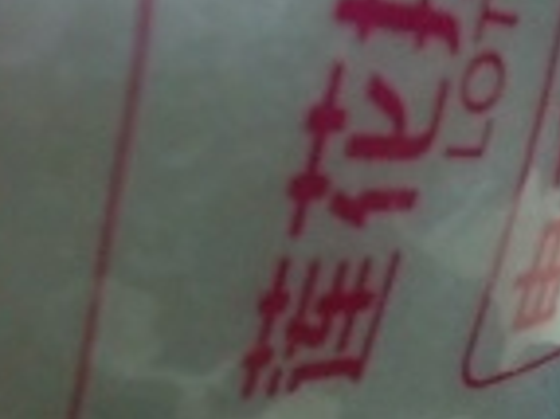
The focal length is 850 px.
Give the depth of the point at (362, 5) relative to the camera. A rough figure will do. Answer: 50mm.
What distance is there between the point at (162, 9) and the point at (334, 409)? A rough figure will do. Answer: 31mm.
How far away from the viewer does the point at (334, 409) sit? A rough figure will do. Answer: 61mm.
